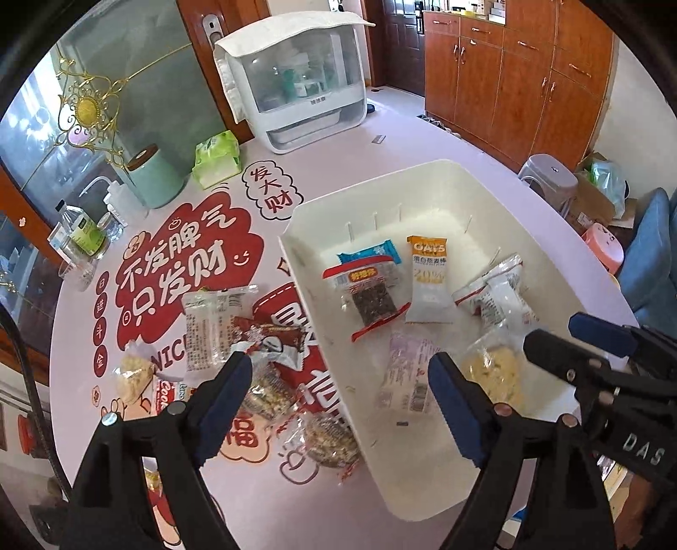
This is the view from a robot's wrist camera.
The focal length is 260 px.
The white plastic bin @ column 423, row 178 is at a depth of 307 mm.
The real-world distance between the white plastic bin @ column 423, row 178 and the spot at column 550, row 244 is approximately 235 mm.
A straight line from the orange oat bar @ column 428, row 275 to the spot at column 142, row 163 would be 596 mm long.
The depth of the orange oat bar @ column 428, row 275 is 280 mm.
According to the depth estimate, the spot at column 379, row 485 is 140 mm from the camera.
